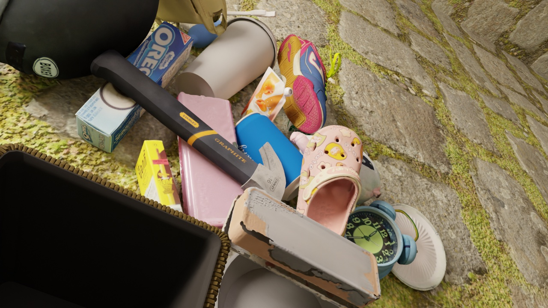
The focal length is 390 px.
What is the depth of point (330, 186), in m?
0.530
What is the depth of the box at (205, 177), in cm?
59.0
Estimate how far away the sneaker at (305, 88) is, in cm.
76.0
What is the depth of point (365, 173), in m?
0.639
